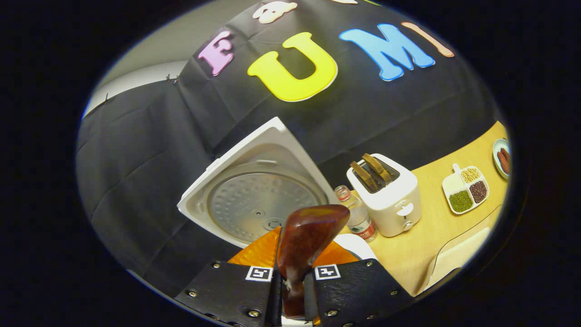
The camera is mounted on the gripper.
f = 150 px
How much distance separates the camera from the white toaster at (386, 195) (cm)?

23.2 cm

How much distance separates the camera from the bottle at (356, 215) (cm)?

26.2 cm

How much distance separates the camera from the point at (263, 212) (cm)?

20.3 cm

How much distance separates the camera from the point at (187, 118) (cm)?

61.0 cm

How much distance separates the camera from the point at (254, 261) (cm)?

7.7 cm

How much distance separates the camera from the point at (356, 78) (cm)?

38.9 cm

